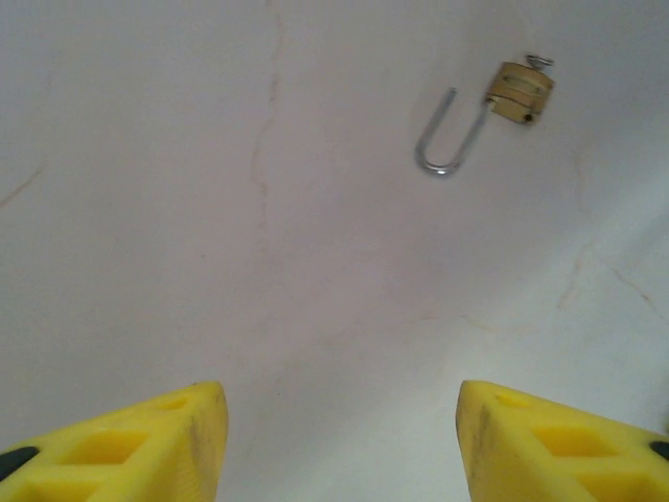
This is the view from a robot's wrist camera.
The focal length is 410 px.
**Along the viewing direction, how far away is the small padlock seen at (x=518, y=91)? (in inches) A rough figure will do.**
8

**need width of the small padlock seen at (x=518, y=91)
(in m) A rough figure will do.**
0.03

